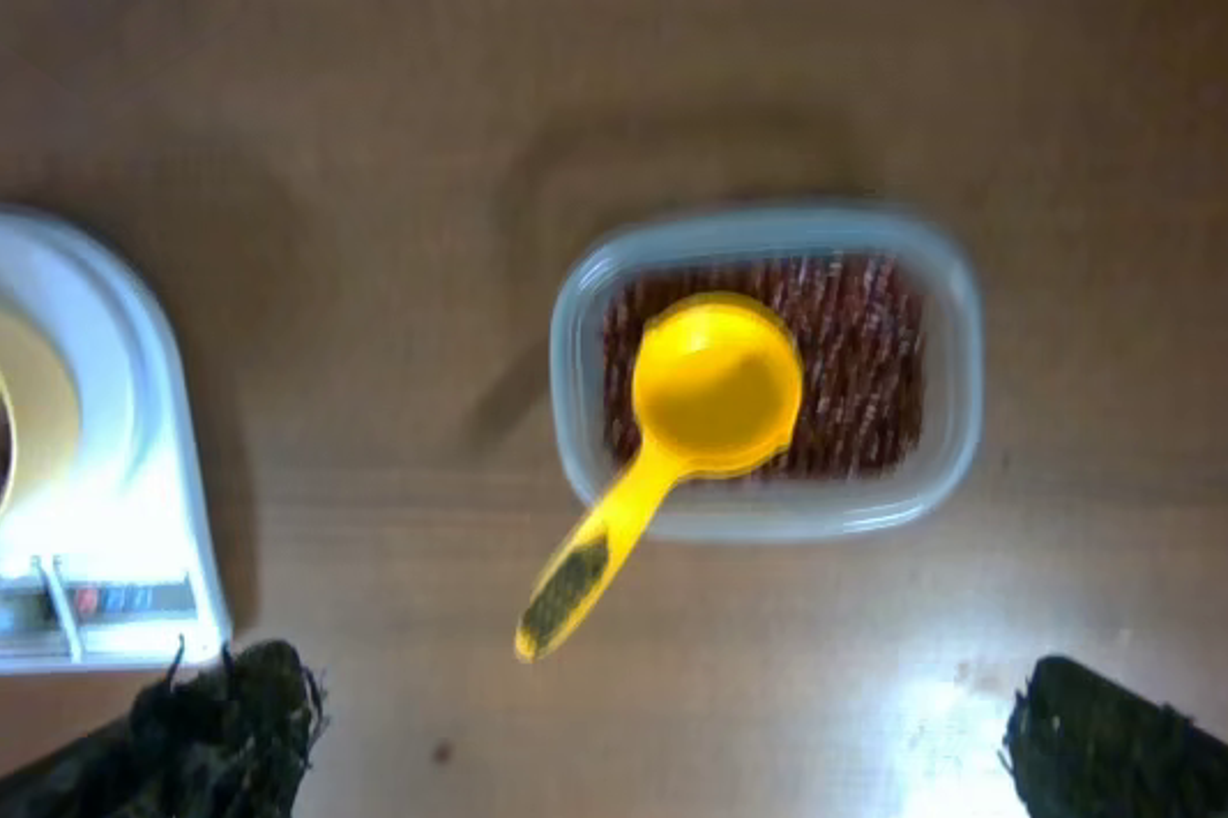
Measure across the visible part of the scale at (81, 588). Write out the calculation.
True span ≈ 21.7 cm
Opposite edges: (85, 236), (85, 669)
Span in the image = 669 − 236 = 433 px
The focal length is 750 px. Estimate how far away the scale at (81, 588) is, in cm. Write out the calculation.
Depth = focal length × true span / span in the image = 750 × 21.7 / 433 = 37.6 cm
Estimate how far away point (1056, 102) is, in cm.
32.9
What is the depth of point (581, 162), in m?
0.34
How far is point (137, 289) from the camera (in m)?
0.35
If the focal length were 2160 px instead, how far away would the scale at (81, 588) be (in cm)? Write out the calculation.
Depth = focal length × true span / span in the image = 2160 × 21.7 / 433 = 108.2 cm
